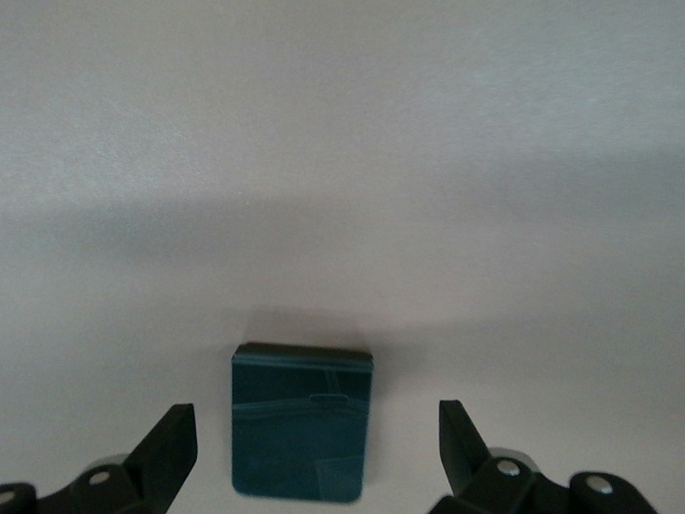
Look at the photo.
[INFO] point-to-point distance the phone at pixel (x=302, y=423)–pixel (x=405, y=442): 62 millimeters
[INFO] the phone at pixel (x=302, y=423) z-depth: 210 millimeters
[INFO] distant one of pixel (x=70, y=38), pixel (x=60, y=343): pixel (x=60, y=343)
